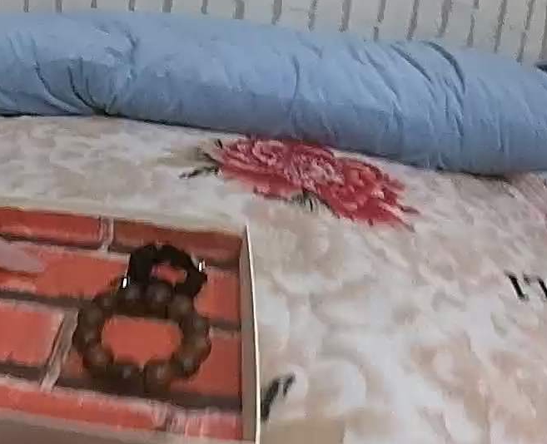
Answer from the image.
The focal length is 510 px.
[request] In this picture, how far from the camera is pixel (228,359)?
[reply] About 13.0 inches.
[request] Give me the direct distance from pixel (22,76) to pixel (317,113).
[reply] About 17.5 inches apart.
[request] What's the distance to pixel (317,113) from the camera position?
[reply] That's 30.1 inches.
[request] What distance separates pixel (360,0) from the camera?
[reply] Maybe 44.3 inches.
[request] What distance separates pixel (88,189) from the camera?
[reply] It's 20.1 inches away.
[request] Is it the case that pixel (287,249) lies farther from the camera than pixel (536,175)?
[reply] no
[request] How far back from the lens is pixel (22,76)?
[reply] 27.1 inches or so.
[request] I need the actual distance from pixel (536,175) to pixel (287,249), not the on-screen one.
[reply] 22.6 inches or so.
